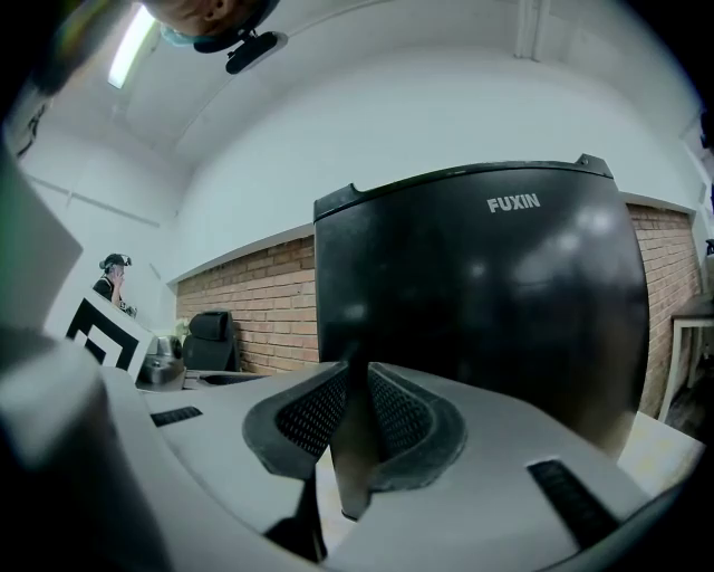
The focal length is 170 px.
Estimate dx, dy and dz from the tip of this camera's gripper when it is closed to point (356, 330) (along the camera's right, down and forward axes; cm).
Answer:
(0.5, -1.0, 3.3)

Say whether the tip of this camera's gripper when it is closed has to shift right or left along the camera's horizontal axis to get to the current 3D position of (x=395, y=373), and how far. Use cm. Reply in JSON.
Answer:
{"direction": "right", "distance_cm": 2.9}

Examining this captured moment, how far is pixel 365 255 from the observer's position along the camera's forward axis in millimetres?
145

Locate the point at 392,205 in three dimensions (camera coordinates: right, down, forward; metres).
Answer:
(0.030, -0.066, 0.142)

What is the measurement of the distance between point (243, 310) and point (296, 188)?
0.75m

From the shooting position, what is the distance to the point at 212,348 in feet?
2.37

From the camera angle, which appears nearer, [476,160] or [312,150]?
[476,160]

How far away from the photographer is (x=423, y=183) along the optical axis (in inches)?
5.33

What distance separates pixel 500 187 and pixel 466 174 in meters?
0.03

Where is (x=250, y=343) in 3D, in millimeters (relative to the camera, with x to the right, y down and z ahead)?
(-620, 368, 835)

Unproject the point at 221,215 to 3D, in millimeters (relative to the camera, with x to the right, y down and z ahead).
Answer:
(-963, -450, 949)

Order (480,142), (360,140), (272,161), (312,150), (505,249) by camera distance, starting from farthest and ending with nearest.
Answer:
(272,161)
(312,150)
(360,140)
(480,142)
(505,249)

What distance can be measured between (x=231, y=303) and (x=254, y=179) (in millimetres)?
798

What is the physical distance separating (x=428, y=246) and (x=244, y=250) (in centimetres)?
98.7

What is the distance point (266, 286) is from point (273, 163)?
0.72 metres

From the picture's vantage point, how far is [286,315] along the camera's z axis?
0.77 meters

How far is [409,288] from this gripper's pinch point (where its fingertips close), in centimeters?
7.0

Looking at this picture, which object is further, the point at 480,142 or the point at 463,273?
the point at 480,142

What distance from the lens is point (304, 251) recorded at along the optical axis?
2.555 feet

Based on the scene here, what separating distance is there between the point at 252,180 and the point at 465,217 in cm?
120.0

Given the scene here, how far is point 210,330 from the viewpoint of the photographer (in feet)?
2.42

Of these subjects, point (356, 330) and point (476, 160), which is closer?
point (356, 330)

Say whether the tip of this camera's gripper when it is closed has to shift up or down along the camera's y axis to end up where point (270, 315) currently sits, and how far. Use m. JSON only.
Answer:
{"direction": "down", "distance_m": 0.135}

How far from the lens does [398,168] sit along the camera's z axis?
0.55 metres

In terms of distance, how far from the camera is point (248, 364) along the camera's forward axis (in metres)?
0.82

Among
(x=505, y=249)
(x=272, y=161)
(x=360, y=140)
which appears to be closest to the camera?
(x=505, y=249)

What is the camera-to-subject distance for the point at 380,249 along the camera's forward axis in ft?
0.46
